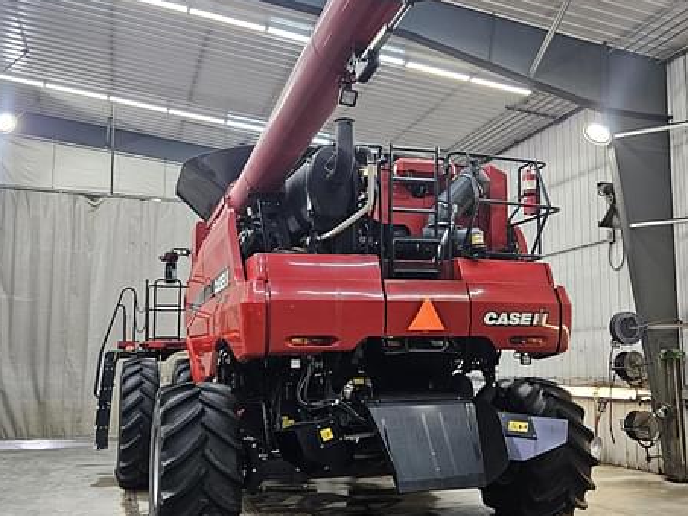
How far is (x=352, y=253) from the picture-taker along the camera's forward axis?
5.07 meters

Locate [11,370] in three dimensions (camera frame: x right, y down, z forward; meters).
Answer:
(-5.50, 1.86, 11.77)

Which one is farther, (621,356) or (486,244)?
(621,356)

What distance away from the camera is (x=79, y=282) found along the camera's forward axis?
40.6 ft

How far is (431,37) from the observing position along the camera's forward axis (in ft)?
26.2

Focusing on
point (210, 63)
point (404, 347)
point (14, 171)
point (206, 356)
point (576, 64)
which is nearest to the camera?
point (404, 347)

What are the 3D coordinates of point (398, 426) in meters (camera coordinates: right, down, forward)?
(0.33, 1.03, 4.36)

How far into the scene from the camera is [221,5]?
28.1 ft

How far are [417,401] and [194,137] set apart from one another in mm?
10023

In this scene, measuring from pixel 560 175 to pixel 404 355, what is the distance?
6.73 m

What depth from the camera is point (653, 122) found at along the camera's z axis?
867cm

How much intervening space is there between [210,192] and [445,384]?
2924 mm

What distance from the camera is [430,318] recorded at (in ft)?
14.9

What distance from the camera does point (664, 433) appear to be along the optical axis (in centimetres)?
817

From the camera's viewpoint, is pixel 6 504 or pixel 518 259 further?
pixel 6 504

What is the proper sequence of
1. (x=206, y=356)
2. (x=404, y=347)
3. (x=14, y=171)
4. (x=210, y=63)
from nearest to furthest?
1. (x=404, y=347)
2. (x=206, y=356)
3. (x=210, y=63)
4. (x=14, y=171)

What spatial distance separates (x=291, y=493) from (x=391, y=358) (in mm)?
2530

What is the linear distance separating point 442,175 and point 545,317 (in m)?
1.26

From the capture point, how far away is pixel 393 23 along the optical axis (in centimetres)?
328

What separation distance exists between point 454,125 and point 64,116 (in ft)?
23.3

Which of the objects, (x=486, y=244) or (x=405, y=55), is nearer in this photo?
(x=486, y=244)

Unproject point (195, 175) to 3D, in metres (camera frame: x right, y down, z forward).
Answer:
(-1.40, -0.77, 6.81)

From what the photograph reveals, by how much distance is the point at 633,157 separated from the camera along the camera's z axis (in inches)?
336
